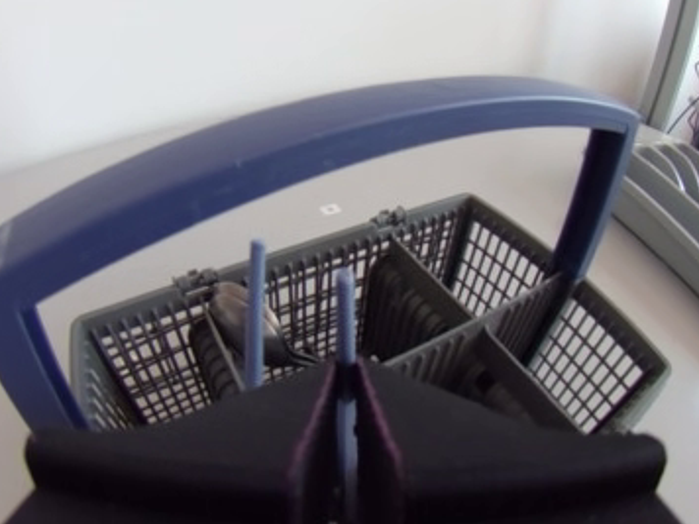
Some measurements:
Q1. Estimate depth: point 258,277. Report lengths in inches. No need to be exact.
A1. 4 in.

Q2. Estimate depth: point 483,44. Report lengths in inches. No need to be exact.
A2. 29 in.

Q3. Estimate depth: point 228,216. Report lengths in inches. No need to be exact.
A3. 16 in.

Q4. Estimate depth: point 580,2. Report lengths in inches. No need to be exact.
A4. 30 in.

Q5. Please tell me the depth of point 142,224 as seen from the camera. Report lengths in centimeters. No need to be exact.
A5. 7 cm.

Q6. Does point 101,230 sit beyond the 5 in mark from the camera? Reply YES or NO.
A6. NO.

